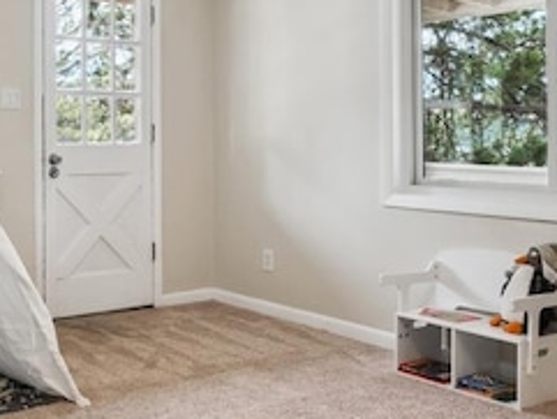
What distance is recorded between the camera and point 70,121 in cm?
452

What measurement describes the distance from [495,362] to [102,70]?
2568 mm

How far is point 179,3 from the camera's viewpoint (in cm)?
498

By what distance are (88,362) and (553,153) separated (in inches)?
87.3

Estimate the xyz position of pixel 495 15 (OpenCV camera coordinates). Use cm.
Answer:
(97, -90, 392)

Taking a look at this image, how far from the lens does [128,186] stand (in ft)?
15.8

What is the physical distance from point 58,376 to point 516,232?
79.3 inches

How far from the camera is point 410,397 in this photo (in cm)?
347

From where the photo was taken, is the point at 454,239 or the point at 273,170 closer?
the point at 454,239

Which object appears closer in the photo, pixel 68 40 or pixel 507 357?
pixel 507 357

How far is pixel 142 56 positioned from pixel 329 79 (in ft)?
3.86

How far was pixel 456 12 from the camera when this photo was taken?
4.07 metres

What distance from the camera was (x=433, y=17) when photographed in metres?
4.17

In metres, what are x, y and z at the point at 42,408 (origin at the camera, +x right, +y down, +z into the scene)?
(-0.89, 0.75, 3.04)

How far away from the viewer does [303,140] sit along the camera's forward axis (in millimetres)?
4623

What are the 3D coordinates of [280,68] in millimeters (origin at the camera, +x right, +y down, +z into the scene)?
(5, -817, 4734)

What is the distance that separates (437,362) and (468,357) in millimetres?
257

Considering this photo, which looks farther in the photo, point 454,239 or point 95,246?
point 95,246

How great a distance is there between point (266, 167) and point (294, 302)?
788 mm

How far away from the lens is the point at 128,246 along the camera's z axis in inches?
190

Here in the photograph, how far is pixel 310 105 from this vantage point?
4571 mm
